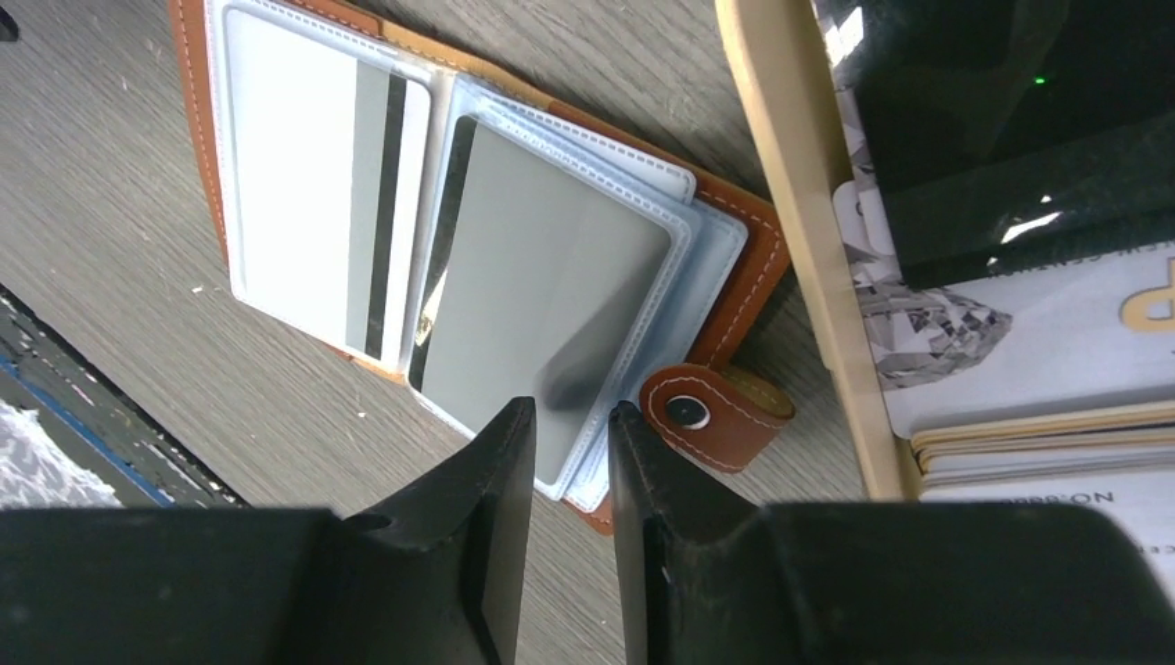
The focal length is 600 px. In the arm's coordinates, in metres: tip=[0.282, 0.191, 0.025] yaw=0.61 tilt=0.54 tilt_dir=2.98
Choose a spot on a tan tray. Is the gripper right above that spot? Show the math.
Tan tray: pixel (772, 42)
Going straight down, the gripper lands at: (569, 410)
Error right in the picture ≈ 0.040 m
Error up in the picture ≈ 0.085 m
Picture right, in the arm's axes = (cos(yaw), sin(yaw)) = (cos(0.61), sin(0.61)) = (0.820, 0.573)
Picture up, in the arm's axes = (-sin(yaw), cos(yaw)) = (-0.573, 0.820)
Move = error right × picture right + error up × picture up = 0.040 × (0.820, 0.573) + 0.085 × (-0.573, 0.820) = (-0.016, 0.093) m
Target = tip + move = (0.282, 0.191) + (-0.016, 0.093) = (0.266, 0.284) m
Length of the move = √((-0.016)² + 0.093²) = 0.094 m
Lined up (within 0.02 m)? 0.094 ≥ 0.02, so no
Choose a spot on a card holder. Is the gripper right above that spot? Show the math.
Card holder: pixel (340, 283)
Going straight down, the gripper lands at: (569, 410)
Error right in the picture ≈ -0.073 m
Error up in the picture ≈ 0.020 m
Picture right, in the arm's axes = (cos(yaw), sin(yaw)) = (cos(0.61), sin(0.61)) = (0.820, 0.573)
Picture up, in the arm's axes = (-sin(yaw), cos(yaw)) = (-0.573, 0.820)
Move = error right × picture right + error up × picture up = -0.073 × (0.820, 0.573) + 0.020 × (-0.573, 0.820) = (-0.071, -0.025) m
Target = tip + move = (0.282, 0.191) + (-0.071, -0.025) = (0.211, 0.166) m
Length of the move = √((-0.071)² + (-0.025)²) = 0.075 m
Lined up (within 0.02 m)? 0.075 ≥ 0.02, so no
